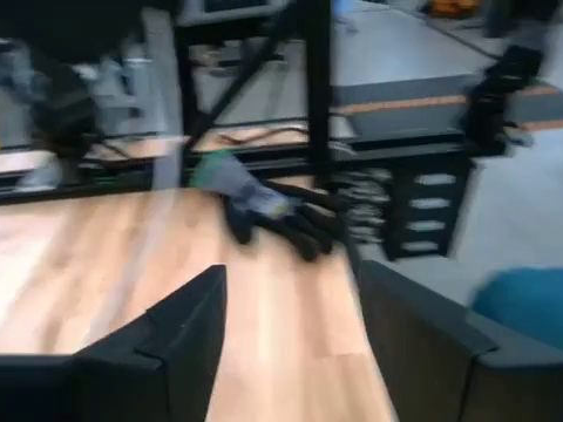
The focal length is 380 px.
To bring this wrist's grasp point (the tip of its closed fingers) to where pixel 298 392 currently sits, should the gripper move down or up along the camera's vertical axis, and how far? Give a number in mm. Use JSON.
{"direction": "down", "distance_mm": 124}

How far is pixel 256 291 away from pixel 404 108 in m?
2.28

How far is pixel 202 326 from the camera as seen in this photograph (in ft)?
0.24

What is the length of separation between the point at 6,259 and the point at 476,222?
1578 mm

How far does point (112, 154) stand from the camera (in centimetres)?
60.2

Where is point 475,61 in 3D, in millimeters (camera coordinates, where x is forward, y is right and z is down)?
(3024, 1507, -1163)

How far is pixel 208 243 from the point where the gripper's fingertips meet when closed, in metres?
0.35

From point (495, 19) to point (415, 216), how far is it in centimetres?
372.9

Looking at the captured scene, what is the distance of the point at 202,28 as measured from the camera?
814 millimetres

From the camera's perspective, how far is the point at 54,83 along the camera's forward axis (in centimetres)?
46.1

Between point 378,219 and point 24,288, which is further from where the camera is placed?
point 378,219

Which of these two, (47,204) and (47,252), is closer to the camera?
(47,252)

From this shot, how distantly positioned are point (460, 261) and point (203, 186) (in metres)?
1.17

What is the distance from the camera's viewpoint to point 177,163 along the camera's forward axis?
544 mm

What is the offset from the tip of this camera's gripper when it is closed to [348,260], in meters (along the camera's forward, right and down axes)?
(0.308, 0.068, 0.034)

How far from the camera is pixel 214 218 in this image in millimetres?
491

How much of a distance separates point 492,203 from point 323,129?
4.641ft

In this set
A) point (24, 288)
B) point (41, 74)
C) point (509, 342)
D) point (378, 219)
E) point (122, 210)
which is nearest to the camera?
point (509, 342)

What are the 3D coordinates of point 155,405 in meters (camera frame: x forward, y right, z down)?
(0.049, -0.017, 0.026)

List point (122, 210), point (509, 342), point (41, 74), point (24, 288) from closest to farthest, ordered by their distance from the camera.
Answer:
point (509, 342) → point (24, 288) → point (41, 74) → point (122, 210)

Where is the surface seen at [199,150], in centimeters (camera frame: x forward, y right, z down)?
(60.4, -13.1, -9.6)

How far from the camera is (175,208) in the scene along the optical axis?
51.3 cm

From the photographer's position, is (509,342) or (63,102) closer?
(509,342)

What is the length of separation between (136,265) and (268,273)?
0.502 feet

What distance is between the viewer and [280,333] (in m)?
0.34

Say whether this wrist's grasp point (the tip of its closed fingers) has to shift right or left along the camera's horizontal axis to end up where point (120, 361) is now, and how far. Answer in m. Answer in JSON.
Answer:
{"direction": "left", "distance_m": 0.028}

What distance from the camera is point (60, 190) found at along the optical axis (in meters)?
0.54
